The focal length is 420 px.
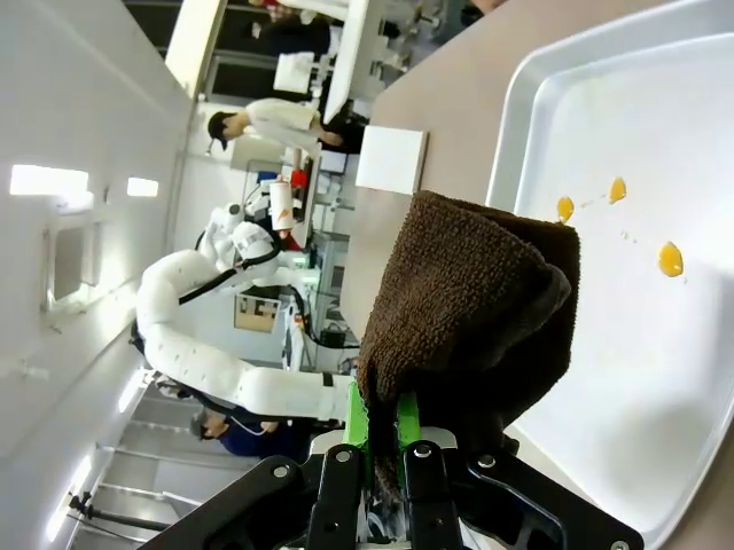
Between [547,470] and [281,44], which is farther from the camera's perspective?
[281,44]

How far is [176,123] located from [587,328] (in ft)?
17.755

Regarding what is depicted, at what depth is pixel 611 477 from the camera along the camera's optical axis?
9.05 inches

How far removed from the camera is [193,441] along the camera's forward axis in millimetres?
4020

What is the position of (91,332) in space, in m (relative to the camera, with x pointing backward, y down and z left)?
(-3.042, 0.437, 2.375)

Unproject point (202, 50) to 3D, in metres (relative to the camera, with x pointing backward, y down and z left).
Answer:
(-4.428, -2.912, 2.074)

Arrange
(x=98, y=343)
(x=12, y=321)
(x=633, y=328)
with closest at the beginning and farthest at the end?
(x=633, y=328) < (x=12, y=321) < (x=98, y=343)

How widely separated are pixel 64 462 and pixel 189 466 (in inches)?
54.81

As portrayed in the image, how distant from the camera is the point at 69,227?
2.490 meters

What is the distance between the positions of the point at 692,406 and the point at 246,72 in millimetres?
5737

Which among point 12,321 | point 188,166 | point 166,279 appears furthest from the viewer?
point 188,166

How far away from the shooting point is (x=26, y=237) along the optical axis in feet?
6.332

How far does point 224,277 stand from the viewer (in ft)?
3.443

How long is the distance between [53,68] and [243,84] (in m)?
3.428

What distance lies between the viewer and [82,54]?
2.060m

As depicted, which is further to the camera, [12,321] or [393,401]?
[12,321]

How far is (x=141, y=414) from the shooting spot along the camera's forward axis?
4178mm

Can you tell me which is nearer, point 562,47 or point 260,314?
point 562,47

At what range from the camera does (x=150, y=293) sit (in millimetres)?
940

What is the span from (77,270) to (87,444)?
1565 mm

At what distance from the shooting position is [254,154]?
5395 millimetres

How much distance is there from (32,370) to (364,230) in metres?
2.405

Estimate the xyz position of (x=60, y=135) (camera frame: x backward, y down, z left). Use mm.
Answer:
(-2106, -966, 2025)
